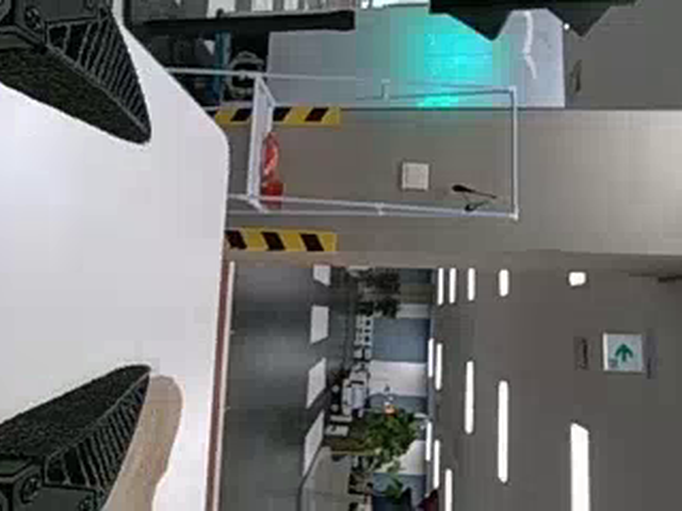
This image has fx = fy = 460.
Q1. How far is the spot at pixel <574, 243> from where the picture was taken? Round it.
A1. 2.1m.

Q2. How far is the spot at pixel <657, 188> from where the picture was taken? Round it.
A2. 2.1m.

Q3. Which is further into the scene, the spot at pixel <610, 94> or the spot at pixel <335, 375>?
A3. The spot at pixel <335, 375>.

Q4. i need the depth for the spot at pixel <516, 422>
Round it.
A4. 5.6m.

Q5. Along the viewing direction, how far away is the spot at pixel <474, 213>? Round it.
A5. 1.9m.

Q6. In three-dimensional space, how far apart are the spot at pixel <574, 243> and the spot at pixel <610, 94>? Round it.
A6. 2.2m.

